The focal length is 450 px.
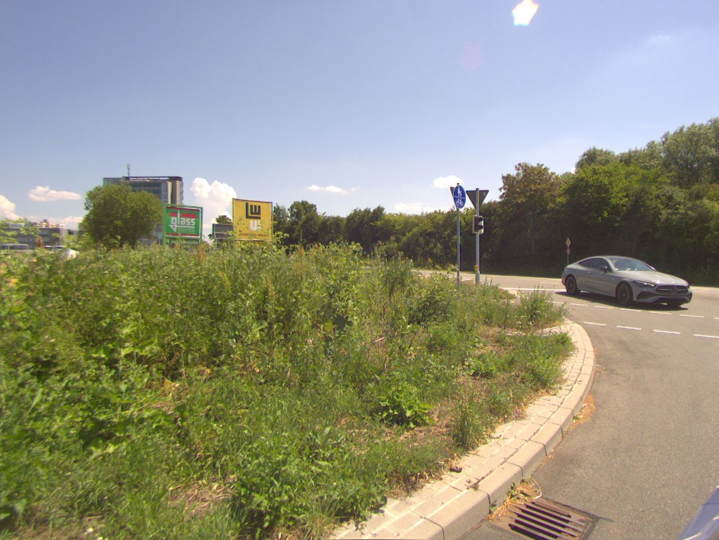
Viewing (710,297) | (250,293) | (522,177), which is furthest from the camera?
(522,177)

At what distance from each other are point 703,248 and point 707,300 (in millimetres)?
24206

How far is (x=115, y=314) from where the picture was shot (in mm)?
4846

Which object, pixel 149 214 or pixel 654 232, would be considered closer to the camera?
pixel 654 232

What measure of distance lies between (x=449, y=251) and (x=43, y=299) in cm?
4778

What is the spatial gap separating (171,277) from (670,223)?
130ft

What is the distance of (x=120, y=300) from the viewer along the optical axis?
190 inches

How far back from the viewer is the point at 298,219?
258 ft

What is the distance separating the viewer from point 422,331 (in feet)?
21.9

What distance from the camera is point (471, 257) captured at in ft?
158

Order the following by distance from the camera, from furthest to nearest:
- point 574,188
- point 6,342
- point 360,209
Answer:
point 360,209, point 574,188, point 6,342

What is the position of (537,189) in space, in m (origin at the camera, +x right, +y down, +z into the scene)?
(16.20, -7.00, 39.84)

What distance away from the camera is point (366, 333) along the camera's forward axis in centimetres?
775

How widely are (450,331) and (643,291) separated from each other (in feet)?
30.5

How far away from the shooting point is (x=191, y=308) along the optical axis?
5.32 metres

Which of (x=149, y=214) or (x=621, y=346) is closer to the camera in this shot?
(x=621, y=346)

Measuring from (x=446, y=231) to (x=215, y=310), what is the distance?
1904 inches

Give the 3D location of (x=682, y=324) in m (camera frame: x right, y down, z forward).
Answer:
(7.28, 1.17, 9.82)

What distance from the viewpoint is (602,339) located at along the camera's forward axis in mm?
8212

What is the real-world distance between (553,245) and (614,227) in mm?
6054

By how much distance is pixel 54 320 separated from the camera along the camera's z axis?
4.48 m

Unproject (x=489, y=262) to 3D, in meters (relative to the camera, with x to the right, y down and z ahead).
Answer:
(13.51, -0.80, 45.91)

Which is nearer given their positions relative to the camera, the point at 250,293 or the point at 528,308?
the point at 250,293
